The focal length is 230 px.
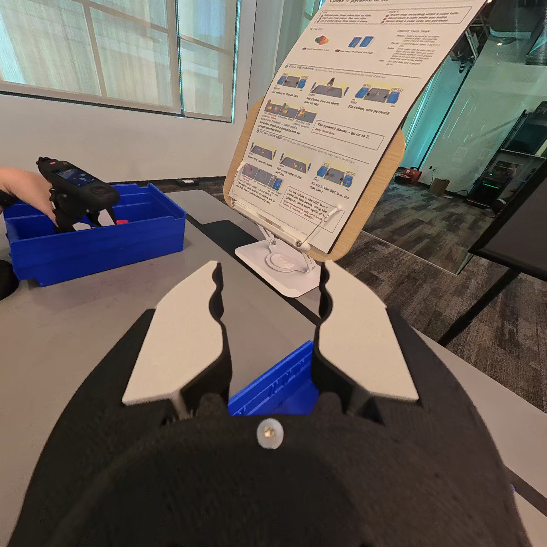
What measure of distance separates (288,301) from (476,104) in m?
6.95

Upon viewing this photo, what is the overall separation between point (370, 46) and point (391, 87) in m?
0.10

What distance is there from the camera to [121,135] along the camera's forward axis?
7.923 ft

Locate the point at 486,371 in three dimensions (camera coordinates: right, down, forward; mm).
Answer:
(1277, 585, 1376)

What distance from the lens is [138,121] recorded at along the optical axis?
8.054ft

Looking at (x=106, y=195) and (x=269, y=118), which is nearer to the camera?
(x=106, y=195)

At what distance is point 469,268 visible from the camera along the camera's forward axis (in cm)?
251.1

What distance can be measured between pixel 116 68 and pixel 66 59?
1.244 ft

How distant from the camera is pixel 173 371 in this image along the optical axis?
0.07 m

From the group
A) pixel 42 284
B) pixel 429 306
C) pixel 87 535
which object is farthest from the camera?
pixel 429 306

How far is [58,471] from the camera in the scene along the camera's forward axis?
1.89 inches

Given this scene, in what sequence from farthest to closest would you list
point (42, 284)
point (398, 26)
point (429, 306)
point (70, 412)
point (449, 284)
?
1. point (449, 284)
2. point (429, 306)
3. point (42, 284)
4. point (398, 26)
5. point (70, 412)

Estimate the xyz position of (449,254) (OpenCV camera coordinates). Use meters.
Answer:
(2.092, -0.229, 2.728)

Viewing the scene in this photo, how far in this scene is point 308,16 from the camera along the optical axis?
302.1cm

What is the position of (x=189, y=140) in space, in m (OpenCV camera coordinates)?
(-1.065, -1.691, 2.914)

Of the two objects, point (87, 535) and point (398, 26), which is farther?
point (398, 26)

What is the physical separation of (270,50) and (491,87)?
4831 mm

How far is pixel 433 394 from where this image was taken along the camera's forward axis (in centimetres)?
6.1

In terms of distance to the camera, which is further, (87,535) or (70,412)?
(70,412)

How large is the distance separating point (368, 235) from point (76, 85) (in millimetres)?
3253

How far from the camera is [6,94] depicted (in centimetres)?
183.9

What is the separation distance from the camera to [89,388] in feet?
0.21

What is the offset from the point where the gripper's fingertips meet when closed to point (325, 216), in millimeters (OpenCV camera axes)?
(92, -93, 254)

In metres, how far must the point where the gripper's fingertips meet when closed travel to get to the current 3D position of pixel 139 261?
0.47

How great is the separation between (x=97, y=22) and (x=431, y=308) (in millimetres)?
3664

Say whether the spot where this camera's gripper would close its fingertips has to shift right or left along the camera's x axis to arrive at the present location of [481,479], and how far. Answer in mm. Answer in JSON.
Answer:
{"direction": "right", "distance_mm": 43}

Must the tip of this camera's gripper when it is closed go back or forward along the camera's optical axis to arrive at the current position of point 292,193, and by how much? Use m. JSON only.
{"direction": "forward", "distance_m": 0.290}
